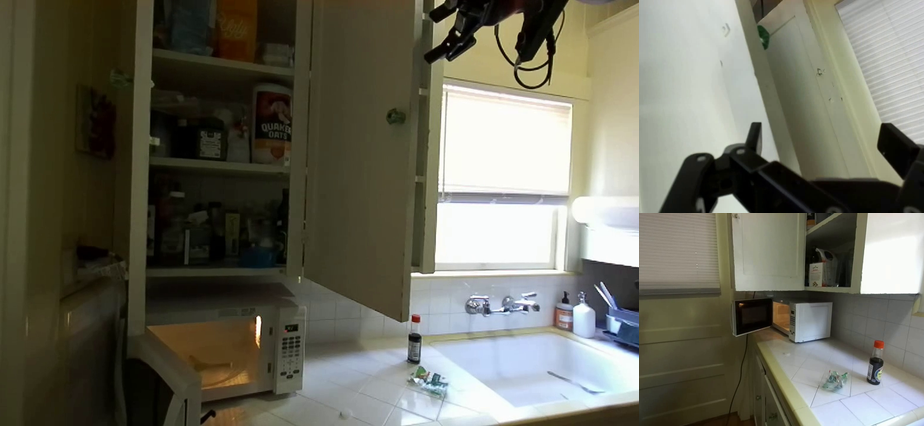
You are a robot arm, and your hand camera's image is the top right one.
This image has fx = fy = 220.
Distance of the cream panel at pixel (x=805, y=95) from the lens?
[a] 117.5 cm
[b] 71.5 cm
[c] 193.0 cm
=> b
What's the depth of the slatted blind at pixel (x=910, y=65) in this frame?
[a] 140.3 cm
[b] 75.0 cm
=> b
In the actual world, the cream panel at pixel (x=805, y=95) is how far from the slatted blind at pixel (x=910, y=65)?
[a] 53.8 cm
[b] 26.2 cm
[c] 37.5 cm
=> c
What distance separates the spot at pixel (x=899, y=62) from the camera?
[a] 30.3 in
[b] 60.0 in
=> a
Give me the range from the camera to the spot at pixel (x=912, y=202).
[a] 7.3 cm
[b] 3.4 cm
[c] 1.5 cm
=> a
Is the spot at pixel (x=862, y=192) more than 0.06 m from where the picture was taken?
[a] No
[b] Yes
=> b
